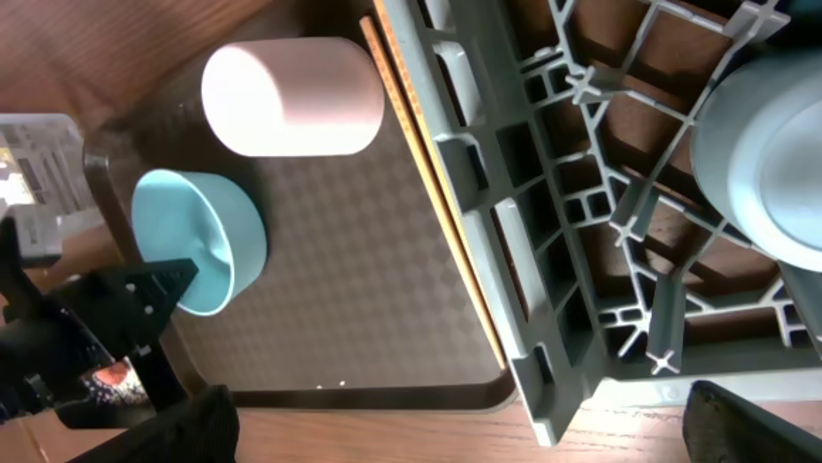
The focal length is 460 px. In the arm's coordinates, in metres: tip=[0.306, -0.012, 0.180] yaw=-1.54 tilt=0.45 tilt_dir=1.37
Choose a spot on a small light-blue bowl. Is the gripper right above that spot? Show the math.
Small light-blue bowl: at (196, 220)
Going straight down, the gripper lands at: (594, 223)
Gap right in the image ≈ -0.336 m
Gap up in the image ≈ -0.040 m
Image right, in the arm's axes = (cos(yaw), sin(yaw)) = (cos(-1.54), sin(-1.54)) = (0.031, -1.000)
Image up, in the arm's axes = (-sin(yaw), cos(yaw)) = (1.000, 0.031)
Move = gap right × image right + gap up × image up = -0.336 × (0.031, -1.000) + (-0.040) × (1.000, 0.031) = (-0.050, 0.335) m
Goal = tip + move = (0.306, -0.012) + (-0.050, 0.335) = (0.256, 0.323) m
Distance to move = √((-0.050)² + 0.335²) = 0.339 m
Lined up (within 0.02 m)? 0.339 ≥ 0.02, so no
